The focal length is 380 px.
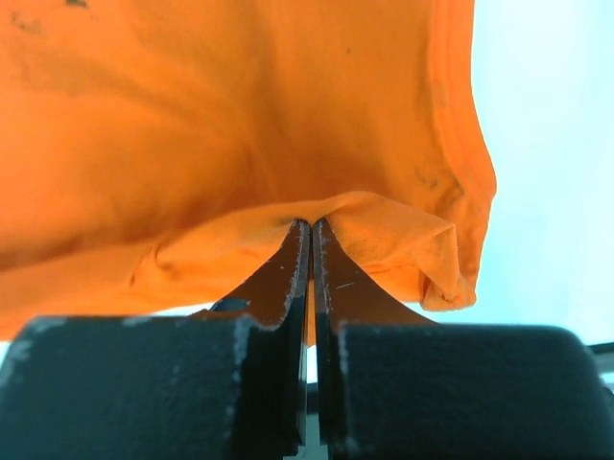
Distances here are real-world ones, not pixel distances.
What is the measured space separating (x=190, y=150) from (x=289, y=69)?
8.0cm

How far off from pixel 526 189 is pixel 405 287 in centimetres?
10.4

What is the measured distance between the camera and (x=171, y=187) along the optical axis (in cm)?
24.6

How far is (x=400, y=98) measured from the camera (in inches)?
8.97

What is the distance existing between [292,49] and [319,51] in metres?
0.02

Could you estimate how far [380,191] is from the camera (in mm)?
243

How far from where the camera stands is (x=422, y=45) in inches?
8.53

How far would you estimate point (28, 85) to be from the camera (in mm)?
223

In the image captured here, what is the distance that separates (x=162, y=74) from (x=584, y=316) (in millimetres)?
332

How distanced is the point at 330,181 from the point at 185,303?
0.13 m

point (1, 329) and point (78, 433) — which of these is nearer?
point (78, 433)

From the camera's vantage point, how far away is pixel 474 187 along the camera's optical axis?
0.789ft

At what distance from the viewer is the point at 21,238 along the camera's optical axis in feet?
0.85

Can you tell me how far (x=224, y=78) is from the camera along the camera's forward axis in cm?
22.5

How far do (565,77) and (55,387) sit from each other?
0.936ft

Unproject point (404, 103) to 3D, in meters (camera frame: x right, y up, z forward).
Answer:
(0.057, 0.079, 0.228)

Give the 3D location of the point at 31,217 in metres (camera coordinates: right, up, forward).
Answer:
(-0.193, 0.011, 0.255)

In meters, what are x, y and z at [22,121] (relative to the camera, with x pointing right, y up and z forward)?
(-0.179, 0.069, 0.229)

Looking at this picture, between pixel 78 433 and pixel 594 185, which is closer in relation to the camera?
pixel 78 433

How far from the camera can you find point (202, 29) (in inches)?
8.41
